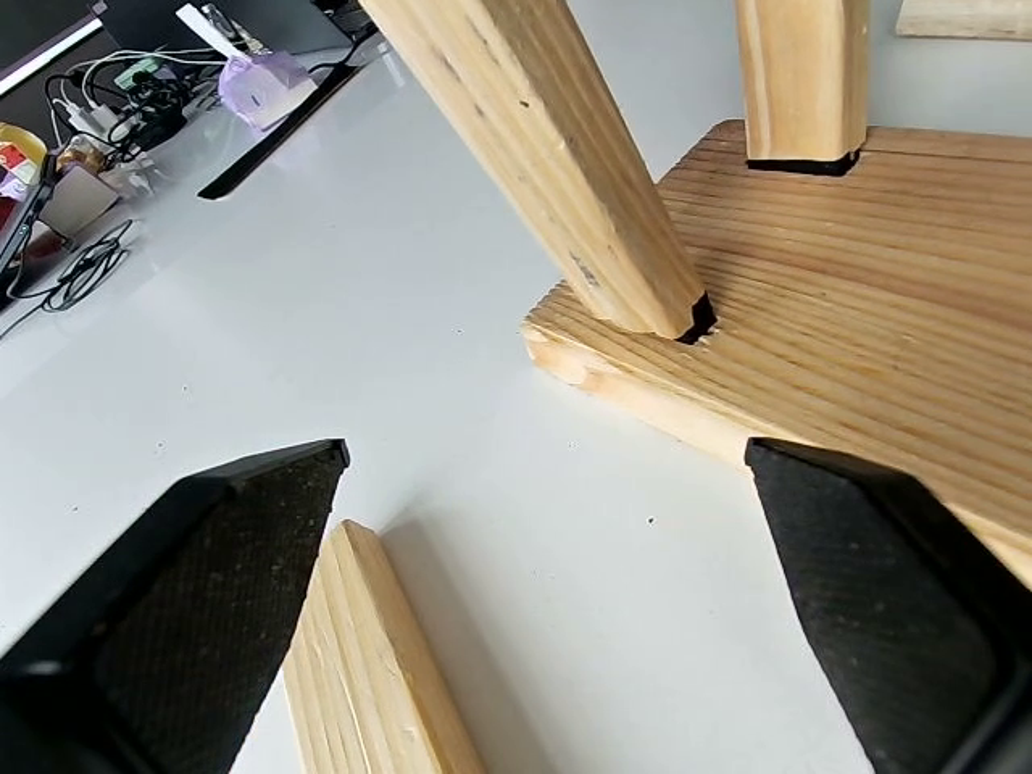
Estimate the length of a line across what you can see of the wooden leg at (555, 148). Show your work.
Actual span: about 3.3 cm
Opposite edges: (502, 188), (615, 104)
Apparent span = sqrt((615 - 502)^2 + (188 - 104)^2) = 141 px
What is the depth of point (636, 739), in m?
0.121
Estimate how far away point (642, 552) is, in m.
0.149
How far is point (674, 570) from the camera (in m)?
0.142
